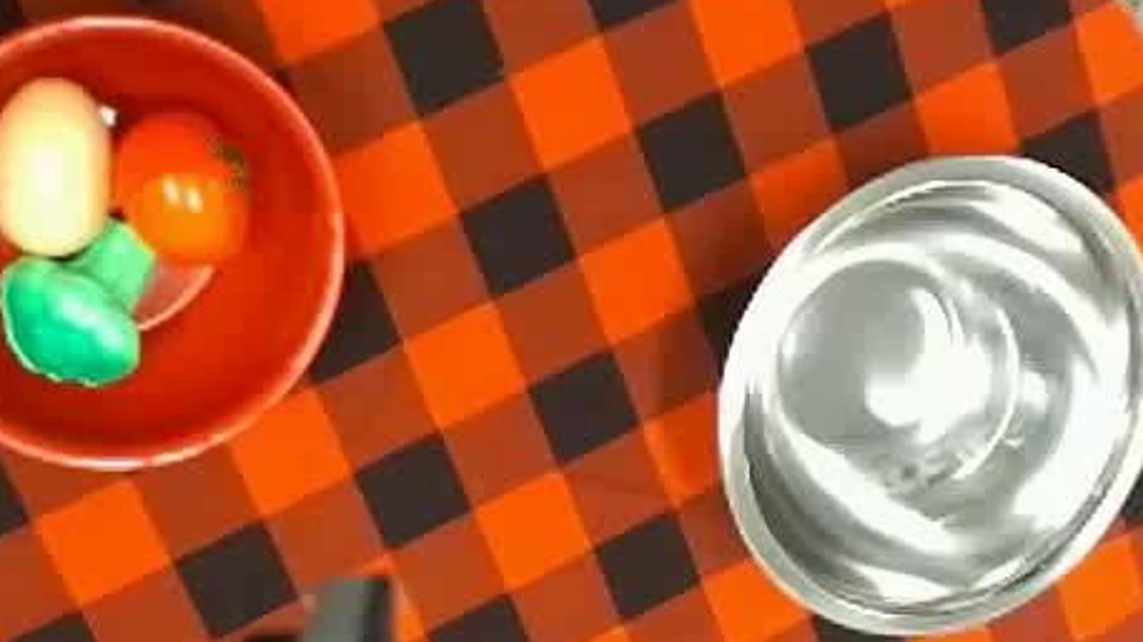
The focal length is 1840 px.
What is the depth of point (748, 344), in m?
0.686
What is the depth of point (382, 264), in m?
0.730
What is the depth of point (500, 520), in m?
0.772
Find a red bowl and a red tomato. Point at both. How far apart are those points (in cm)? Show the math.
Red bowl: at (226, 354), depth ≈ 70.6 cm
Red tomato: at (181, 191), depth ≈ 65.8 cm
Gap in the image plane ≈ 5.7 cm
Depth gap = 70.6 - 65.8 = 4.8 cm
Straight-line distance = sqrt(gap in the image plane^2 + depth gap^2) = sqrt(5.7^2 + 4.8^2) = 7.5 cm
